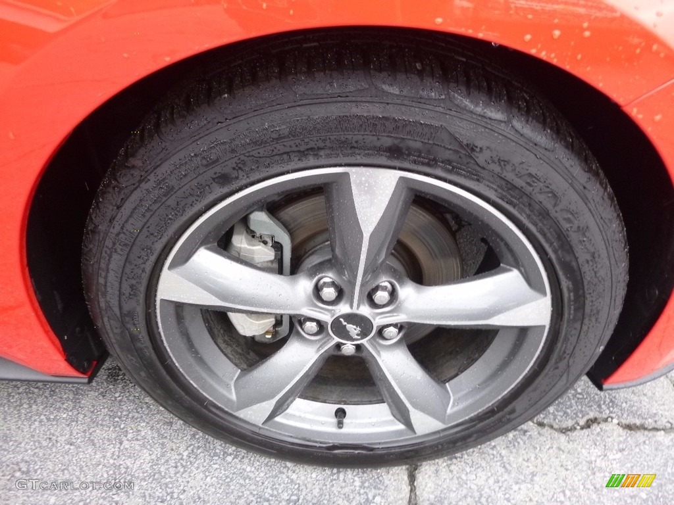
The car wheel @ (x=354, y=251) width? Tell me briefly.
=> Somewhere near 667mm.
I need the width of the black tire. Tell me briefly.
=> roughly 590mm
width check, the wheel rim lip vs 400mm: is it wider
=> Yes
How long does the silver alloy wheel @ (x=355, y=275) measure from end to end? Tell me briefly.
=> Somewhere around 503mm.
distance from camera to the black tire? Tell me briefly.
=> Estimated at 841mm.
Quick question, how long is the wheel center cap? Tell me briefly.
=> It's about 62mm long.
